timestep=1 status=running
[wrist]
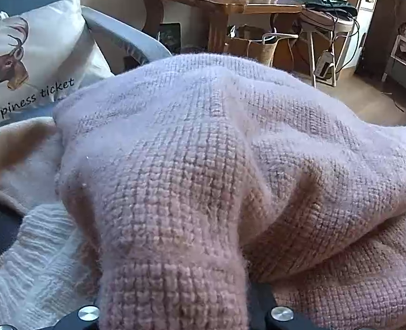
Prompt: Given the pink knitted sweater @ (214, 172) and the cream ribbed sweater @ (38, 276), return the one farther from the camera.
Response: cream ribbed sweater

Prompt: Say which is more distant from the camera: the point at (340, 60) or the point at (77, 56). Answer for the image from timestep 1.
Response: point at (340, 60)

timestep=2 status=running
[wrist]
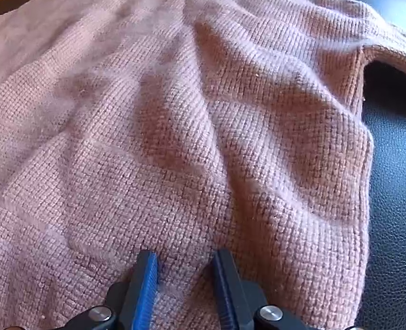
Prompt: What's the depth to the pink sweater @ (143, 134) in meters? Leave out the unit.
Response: 0.159

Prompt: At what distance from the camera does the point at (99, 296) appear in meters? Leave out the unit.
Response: 0.109

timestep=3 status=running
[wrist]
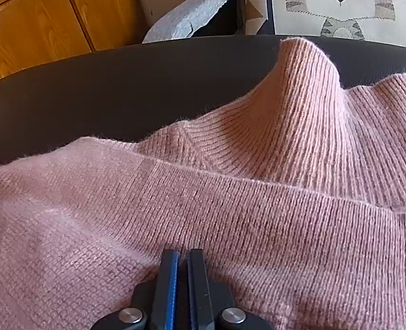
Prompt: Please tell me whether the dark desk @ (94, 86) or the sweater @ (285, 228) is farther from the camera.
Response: dark desk

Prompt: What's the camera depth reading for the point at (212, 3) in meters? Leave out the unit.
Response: 0.538

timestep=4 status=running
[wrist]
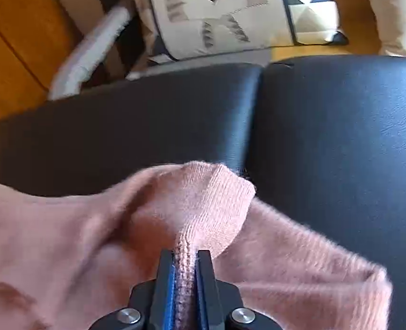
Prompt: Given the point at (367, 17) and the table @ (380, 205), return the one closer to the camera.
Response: table @ (380, 205)

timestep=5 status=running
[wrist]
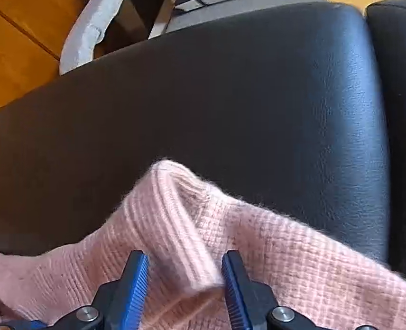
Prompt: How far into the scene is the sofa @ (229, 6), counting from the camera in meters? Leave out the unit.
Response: 0.538

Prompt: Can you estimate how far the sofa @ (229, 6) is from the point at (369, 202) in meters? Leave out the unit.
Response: 0.541

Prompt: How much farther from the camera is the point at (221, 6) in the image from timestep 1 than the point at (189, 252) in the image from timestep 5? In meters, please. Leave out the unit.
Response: 0.697

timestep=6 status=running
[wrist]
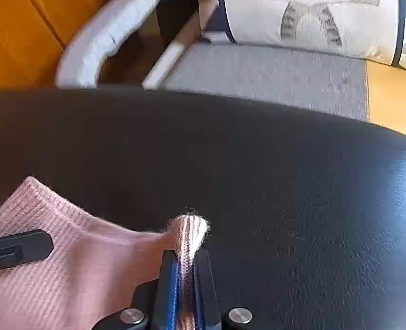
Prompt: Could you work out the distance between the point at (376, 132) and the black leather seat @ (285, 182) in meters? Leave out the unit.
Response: 0.072

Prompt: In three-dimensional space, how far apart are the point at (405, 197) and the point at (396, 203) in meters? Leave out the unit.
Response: 0.007

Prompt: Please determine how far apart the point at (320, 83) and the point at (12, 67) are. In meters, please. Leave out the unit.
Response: 0.804

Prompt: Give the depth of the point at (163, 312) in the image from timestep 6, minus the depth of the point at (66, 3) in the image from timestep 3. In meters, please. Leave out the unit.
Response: -0.681

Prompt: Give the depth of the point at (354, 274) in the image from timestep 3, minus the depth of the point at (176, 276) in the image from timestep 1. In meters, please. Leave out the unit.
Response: 0.025

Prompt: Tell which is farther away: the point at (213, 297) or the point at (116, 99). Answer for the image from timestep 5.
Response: point at (116, 99)

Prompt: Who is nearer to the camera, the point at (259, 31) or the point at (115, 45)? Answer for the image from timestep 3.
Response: point at (259, 31)

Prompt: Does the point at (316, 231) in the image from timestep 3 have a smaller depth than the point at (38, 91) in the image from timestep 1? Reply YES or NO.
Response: YES

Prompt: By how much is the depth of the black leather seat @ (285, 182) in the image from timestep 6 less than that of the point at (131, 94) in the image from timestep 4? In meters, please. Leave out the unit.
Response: 0.234

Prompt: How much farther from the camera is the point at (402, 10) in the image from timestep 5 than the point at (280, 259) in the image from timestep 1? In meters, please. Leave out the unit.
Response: 0.031

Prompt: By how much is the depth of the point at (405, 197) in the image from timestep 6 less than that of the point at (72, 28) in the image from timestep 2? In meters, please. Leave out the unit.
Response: 0.102

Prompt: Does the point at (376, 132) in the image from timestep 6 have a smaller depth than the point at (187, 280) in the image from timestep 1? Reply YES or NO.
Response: NO

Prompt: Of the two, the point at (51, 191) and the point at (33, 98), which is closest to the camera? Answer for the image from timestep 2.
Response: point at (51, 191)

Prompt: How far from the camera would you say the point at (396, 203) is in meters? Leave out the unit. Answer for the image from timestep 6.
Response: 0.137

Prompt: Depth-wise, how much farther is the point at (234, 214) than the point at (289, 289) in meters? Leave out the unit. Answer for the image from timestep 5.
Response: 0.024

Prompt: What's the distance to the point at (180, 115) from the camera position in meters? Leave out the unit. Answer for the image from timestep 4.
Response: 0.328

